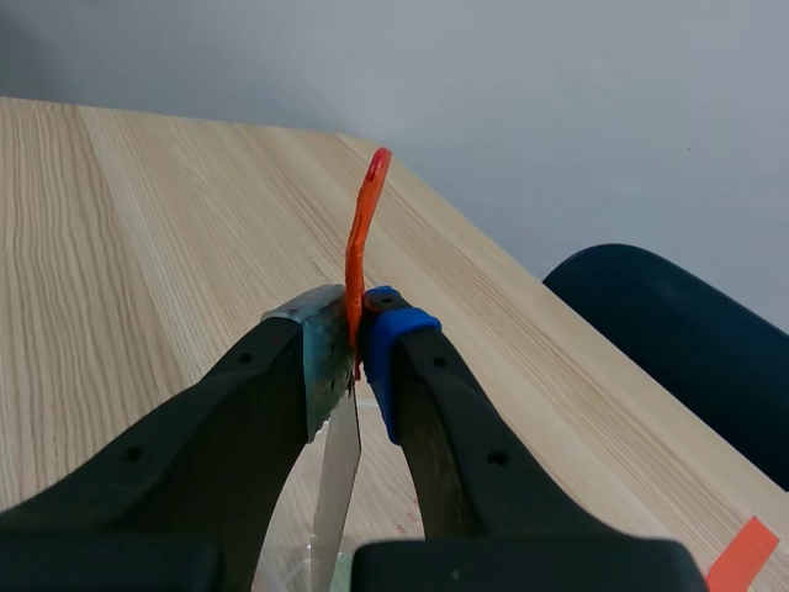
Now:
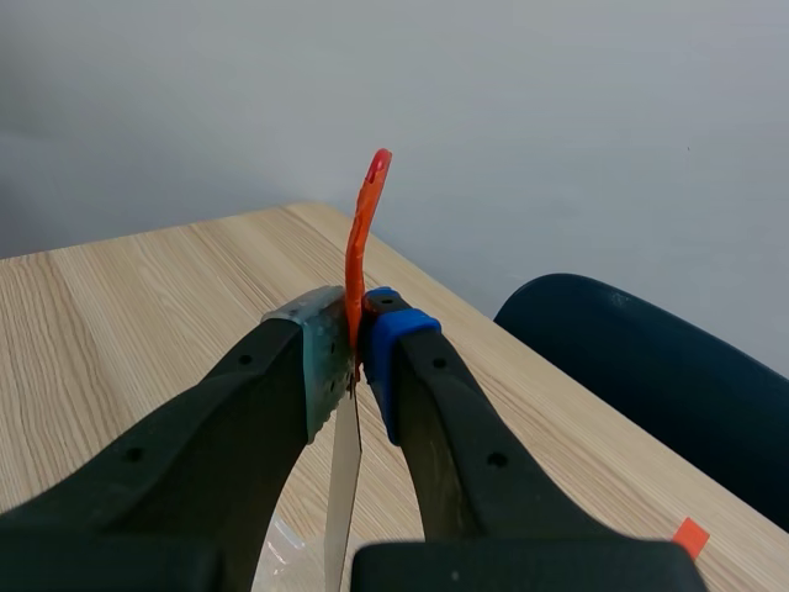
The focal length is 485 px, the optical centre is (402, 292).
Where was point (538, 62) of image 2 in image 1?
[630, 33]
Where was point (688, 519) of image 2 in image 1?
[755, 518]
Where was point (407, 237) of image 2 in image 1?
[449, 198]
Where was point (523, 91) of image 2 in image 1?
[607, 62]
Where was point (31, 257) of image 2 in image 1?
[56, 105]
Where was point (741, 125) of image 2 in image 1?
out of view
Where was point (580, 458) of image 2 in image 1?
[633, 429]
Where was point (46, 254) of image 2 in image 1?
[73, 107]
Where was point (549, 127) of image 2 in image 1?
[624, 108]
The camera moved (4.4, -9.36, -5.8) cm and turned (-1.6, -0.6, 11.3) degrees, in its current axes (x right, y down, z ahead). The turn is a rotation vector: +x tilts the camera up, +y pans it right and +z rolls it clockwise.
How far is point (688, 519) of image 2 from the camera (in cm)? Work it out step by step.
Same point in image 1: (755, 518)
Lens distortion: small
Without the rotation = (755, 518) rotated by (1.6, 0.6, -11.3) degrees = (795, 430)
Disparity in x = 795 - 688 = 107 px
Pixels from centre = 795 - 402 = 393 px
Depth = (focal length × move right - pixels from centre × move ahead) / disparity = (485 × 4.4 - 393 × (-5.8)) / 107 = (2134 - (-2279.4)) / 107 = 4413.4 / 107 = 41.2 cm
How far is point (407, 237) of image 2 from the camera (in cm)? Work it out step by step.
Same point in image 1: (449, 198)
Lens distortion: small
Without the rotation = (449, 198) rotated by (1.6, 0.6, -11.3) degrees = (434, 176)
Disparity in y = 176 - 237 = -61 px
Pixels from centre = 176 - 292 = -116 px
Depth = (focal length × move down - pixels from centre × move ahead) / disparity = (485 × (-9.36) - (-116) × (-5.8)) / (-61) = (-4539.6 - 672.8) / (-61) = -5212.4 / (-61) = 85.4 cm
